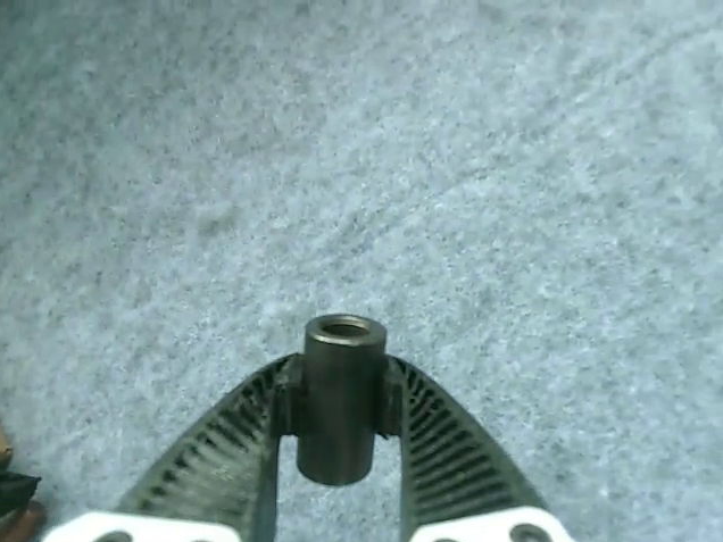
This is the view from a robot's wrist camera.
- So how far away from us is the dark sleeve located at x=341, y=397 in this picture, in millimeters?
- 111 millimeters
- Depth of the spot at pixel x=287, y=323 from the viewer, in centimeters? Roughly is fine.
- 18 centimeters
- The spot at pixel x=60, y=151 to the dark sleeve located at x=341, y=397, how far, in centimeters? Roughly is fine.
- 18 centimeters
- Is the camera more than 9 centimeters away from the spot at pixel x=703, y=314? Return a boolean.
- True
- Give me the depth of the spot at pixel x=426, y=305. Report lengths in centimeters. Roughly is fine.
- 17 centimeters
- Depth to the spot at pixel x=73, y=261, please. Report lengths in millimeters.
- 208 millimeters
